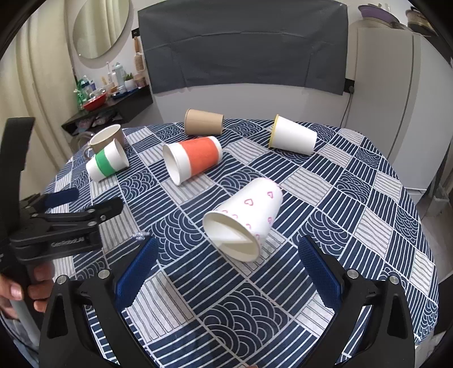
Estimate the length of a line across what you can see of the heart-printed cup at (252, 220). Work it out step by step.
True size ≈ 10.3 cm
Edge pixels: (216, 247), (282, 199)
Size in the image = √((282 - 216)² + (247 - 199)²) = 82 px
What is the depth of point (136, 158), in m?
0.380
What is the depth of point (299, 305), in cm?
15.1
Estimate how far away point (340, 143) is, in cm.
38.0
